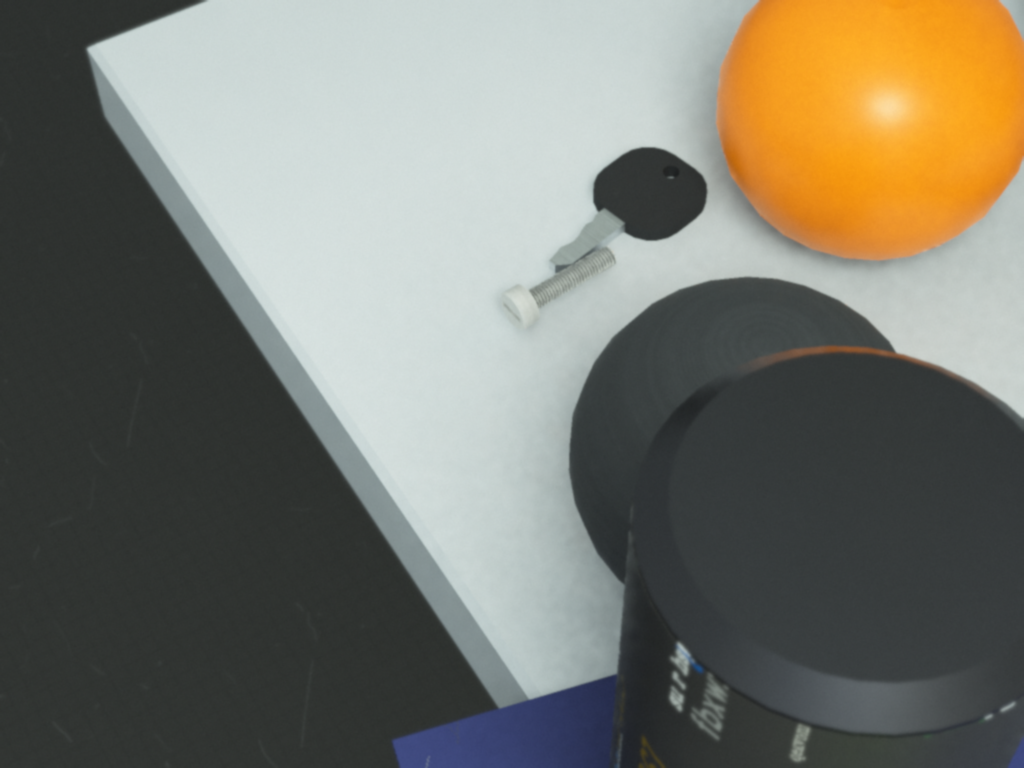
Operator: the depth at the bolt at <557, 285>, in centimeters? No need to be exact.
Robot: 39
Operator: How much distance separates the camera from point <814, 217>, in centimeters? No need to be exact.
Robot: 37
Operator: please estimate depth for the key at <638, 202>
Report lengths in centimeters. No need to be exact.
Robot: 41
Operator: I want to know how far point <504, 546> is from the camera. Report lengths in centimeters. No need to be exact.
Robot: 36
Operator: If I'm looking through this camera, how far away is point <380, 603>, in centimeters? No need to be exact.
Robot: 107
Operator: Point <563, 681> and point <1007, 201>: which of them is farther from the lens?
Robot: point <1007, 201>
